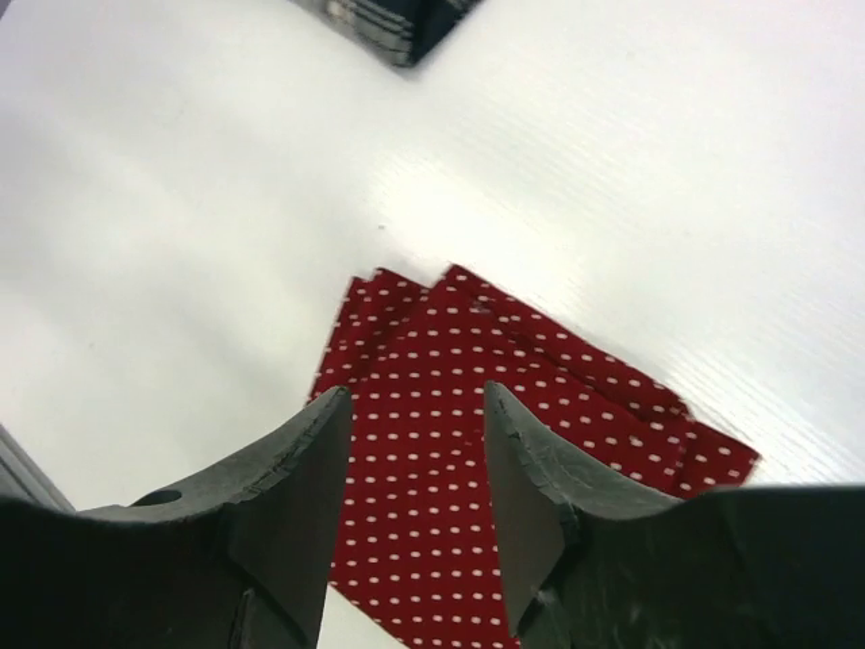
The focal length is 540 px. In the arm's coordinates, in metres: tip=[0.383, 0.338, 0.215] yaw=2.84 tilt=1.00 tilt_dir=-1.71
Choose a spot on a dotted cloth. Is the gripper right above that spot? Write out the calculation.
Dotted cloth: at (595, 406)
Going straight down, the gripper lands at: (513, 393)
Error right in the image: about 0.046 m
Error up in the image: about -0.008 m
Image right, in the arm's axes = (cos(yaw), sin(yaw)) = (cos(2.84), sin(2.84)) = (-0.955, 0.297)
Image up, in the arm's axes = (-sin(yaw), cos(yaw)) = (-0.297, -0.955)
Move = error right * image right + error up * image up = 0.046 * (-0.955, 0.297) + (-0.008) * (-0.297, -0.955) = (-0.042, 0.021) m
New position = tip + move = (0.383, 0.338) + (-0.042, 0.021) = (0.341, 0.359) m
Distance to move = sqrt((-0.042)^2 + 0.021^2) = 0.047 m
Lined up (within 0.02 m)? 0.047 >= 0.02, so no
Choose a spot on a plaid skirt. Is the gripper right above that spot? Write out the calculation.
Plaid skirt: at (399, 27)
Going straight down, the gripper lands at: (513, 393)
Error right in the image: about -0.062 m
Error up in the image: about 0.229 m
Image right, in the arm's axes = (cos(yaw), sin(yaw)) = (cos(2.84), sin(2.84)) = (-0.955, 0.297)
Image up, in the arm's axes = (-sin(yaw), cos(yaw)) = (-0.297, -0.955)
Move = error right * image right + error up * image up = -0.062 * (-0.955, 0.297) + 0.229 * (-0.297, -0.955) = (-0.009, -0.237) m
New position = tip + move = (0.383, 0.338) + (-0.009, -0.237) = (0.374, 0.101) m
Distance to move = sqrt((-0.009)^2 + (-0.237)^2) = 0.237 m
Lined up (within 0.02 m)? 0.237 >= 0.02, so no
